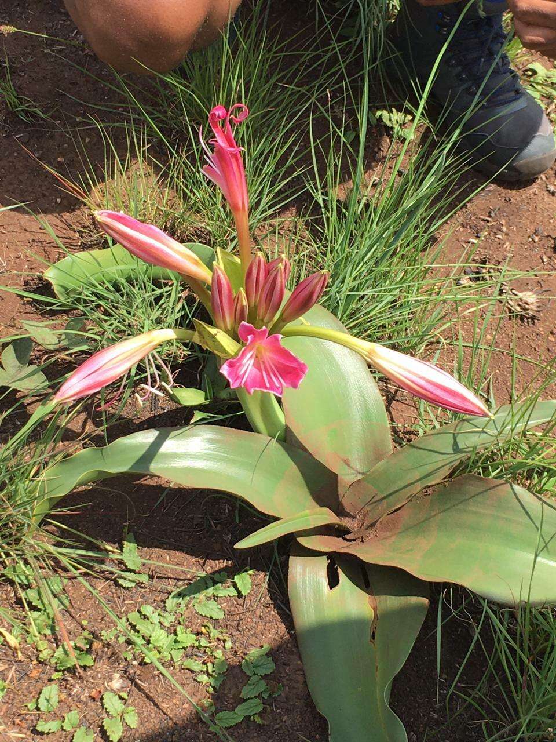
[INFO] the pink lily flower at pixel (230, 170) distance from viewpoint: 96 cm
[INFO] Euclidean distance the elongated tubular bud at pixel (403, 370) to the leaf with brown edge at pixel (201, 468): 24 cm
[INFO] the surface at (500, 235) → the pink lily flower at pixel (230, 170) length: 60 cm
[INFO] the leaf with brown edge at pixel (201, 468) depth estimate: 102 cm
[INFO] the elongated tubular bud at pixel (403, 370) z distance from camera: 91 cm
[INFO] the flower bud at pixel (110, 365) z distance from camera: 89 cm
